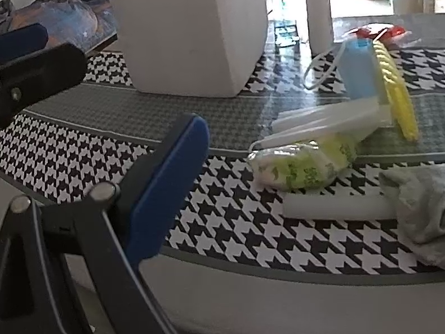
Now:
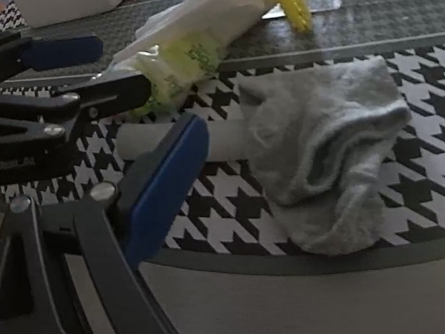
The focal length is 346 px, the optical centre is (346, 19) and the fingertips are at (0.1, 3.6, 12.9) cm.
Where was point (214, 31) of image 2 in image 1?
[355, 135]
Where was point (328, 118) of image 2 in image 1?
out of view
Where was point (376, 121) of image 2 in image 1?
out of view
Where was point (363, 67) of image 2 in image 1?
out of view
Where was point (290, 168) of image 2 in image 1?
[423, 222]
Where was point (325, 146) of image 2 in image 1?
out of view
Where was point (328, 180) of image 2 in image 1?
out of view
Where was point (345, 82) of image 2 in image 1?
out of view
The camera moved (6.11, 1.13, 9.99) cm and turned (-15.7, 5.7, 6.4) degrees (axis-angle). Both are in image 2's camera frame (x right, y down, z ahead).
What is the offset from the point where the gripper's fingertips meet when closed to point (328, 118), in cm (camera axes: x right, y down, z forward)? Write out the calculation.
Same point in image 1: out of view, so can't triangulate
Depth ~ 12.7 cm
Right of the camera ~ -0.7 cm
Down from the camera ~ 3.8 cm
Offset = (right, down, depth) - fingertips = (-0.7, 3.8, 12.7) - (0.1, 3.6, 12.9) = (-0.8, 0.2, -0.2) cm
Between the fingers? yes
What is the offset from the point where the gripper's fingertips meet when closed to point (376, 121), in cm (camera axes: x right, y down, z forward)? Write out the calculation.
Same point in image 1: out of view, so can't triangulate
Depth ~ 12.7 cm
Right of the camera ~ 1.1 cm
Down from the camera ~ 3.9 cm
Offset = (right, down, depth) - fingertips = (1.1, 3.9, 12.7) - (0.1, 3.6, 12.9) = (1.0, 0.3, -0.2) cm
Between the fingers? yes
